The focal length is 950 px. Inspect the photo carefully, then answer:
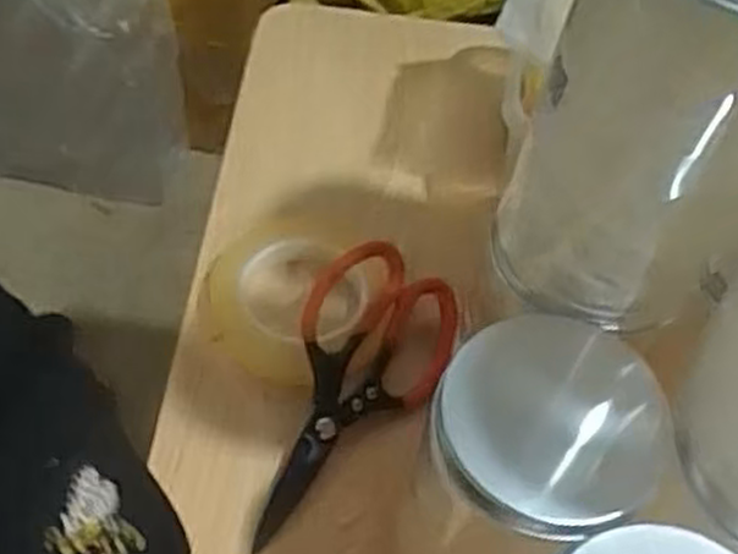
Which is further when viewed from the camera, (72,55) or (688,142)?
(72,55)

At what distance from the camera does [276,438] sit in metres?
0.575

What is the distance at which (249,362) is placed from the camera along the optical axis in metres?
0.602

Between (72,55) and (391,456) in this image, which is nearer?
(391,456)

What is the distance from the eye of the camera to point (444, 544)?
0.485 metres

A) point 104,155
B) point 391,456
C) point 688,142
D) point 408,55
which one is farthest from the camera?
point 104,155

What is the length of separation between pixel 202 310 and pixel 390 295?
129 mm

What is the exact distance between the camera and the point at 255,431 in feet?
1.900

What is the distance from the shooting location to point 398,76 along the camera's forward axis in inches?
29.73

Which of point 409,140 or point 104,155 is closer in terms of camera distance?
point 409,140

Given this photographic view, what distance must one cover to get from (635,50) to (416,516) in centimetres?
26.1

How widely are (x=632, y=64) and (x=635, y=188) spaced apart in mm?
58

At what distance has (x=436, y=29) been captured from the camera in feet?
2.579

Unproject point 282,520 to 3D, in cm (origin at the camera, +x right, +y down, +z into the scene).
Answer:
(-5.1, 14.2, 54.7)

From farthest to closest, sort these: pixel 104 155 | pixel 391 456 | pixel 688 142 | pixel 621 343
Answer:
pixel 104 155
pixel 391 456
pixel 621 343
pixel 688 142

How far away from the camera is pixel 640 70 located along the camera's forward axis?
1.155ft

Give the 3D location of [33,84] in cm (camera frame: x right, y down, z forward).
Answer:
(-51.9, -29.6, 143.2)

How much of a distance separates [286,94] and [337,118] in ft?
0.155

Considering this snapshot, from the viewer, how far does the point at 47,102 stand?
145.7 cm

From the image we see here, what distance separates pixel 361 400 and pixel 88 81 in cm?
101.3

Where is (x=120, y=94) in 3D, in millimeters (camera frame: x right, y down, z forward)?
(-383, -279, 1435)

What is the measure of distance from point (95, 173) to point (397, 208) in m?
0.995

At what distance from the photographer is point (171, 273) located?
5.483 ft
